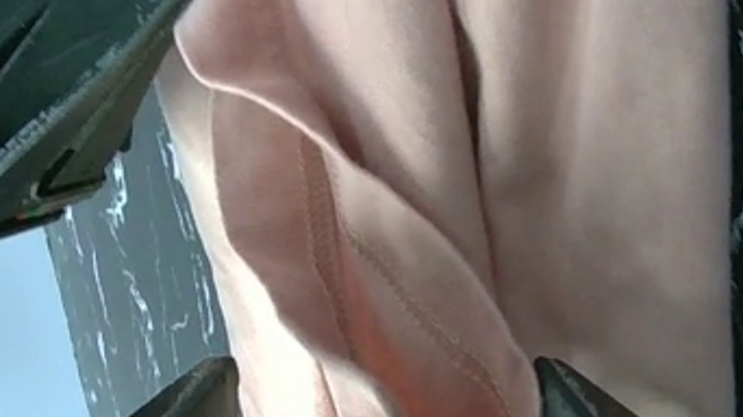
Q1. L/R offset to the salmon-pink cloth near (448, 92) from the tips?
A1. 1.2 centimeters to the right.

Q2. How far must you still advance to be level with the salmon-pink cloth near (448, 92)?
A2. About 3.4 centimeters.

